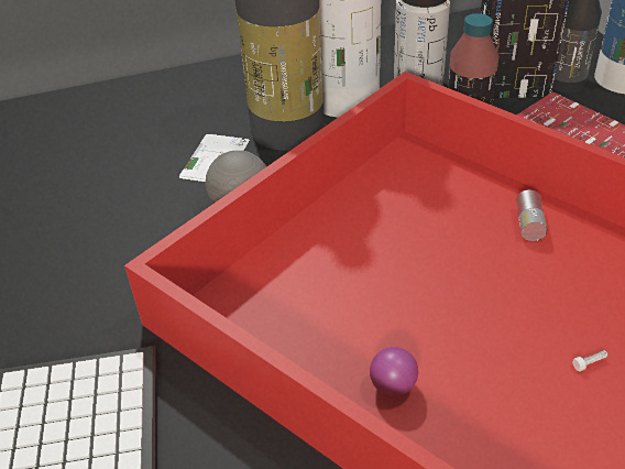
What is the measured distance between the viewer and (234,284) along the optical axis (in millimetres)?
720

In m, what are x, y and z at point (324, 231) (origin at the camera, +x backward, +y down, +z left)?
(-0.769, -0.003, -0.012)

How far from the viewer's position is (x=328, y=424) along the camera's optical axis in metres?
0.55

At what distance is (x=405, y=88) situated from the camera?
852 millimetres

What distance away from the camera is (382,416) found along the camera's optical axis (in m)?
0.60

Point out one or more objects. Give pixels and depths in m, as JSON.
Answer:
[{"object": "battery", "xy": [530, 216], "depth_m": 0.735}, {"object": "card", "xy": [208, 153], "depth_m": 0.880}, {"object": "bolt", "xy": [588, 360], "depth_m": 0.622}]

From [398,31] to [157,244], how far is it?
427 millimetres

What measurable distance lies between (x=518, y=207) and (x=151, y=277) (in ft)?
1.22

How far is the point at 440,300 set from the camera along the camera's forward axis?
0.69 m

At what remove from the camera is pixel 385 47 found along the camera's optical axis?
1.05 metres

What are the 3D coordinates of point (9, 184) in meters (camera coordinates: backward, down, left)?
(-0.854, -0.055, 0.331)

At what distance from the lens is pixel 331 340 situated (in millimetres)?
663

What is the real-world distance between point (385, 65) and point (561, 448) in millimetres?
601

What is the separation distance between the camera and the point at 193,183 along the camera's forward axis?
0.84m
